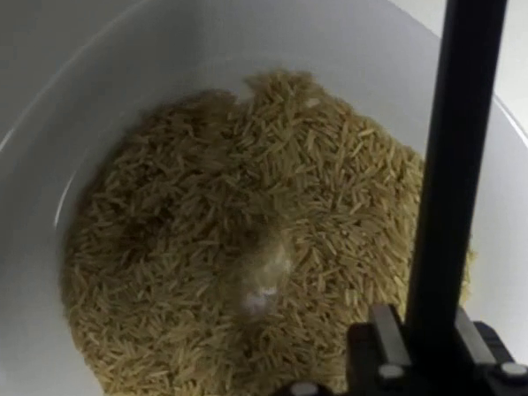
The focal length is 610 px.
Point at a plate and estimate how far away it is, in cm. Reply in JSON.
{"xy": [11, 227], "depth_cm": 21.4}
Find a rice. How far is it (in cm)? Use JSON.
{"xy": [168, 315], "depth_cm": 23.6}
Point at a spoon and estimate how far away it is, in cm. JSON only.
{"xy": [463, 128], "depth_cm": 13.0}
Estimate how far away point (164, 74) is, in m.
0.208
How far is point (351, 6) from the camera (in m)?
0.204
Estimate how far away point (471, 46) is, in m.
0.125
